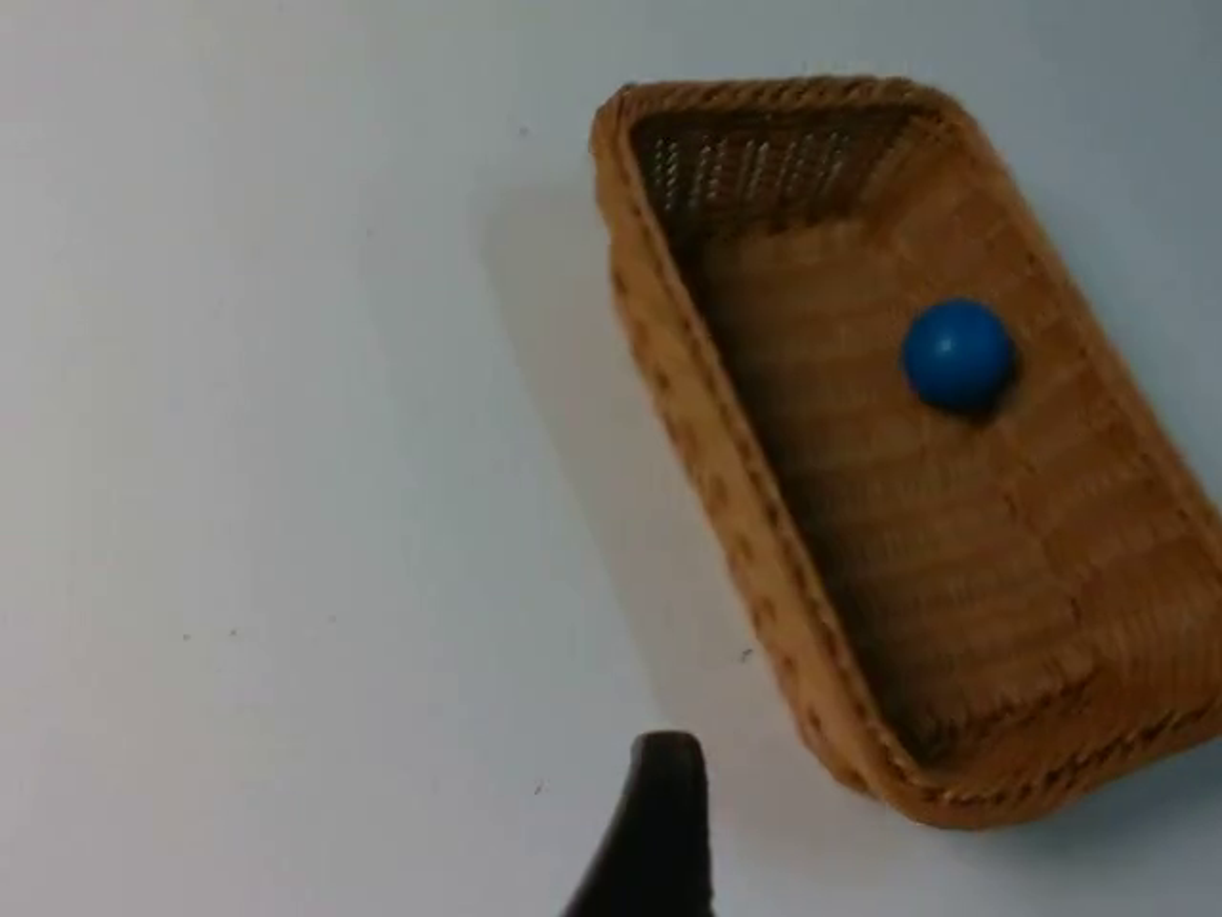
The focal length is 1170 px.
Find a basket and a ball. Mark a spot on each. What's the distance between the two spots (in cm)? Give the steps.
Basket: at (766, 554), depth ~ 40.5 cm
Ball: at (957, 354), depth ~ 49.1 cm
Difference in the image plane ~ 12.0 cm
Depth difference = 49.1 - 40.5 = 8.6 cm
Total distance = sqrt(difference in the image plane**2 + depth difference**2) = sqrt(12.0**2 + 8.6**2) = 14.8 cm
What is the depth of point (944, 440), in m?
0.51
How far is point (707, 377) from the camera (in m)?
0.42
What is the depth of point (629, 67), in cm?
57.1
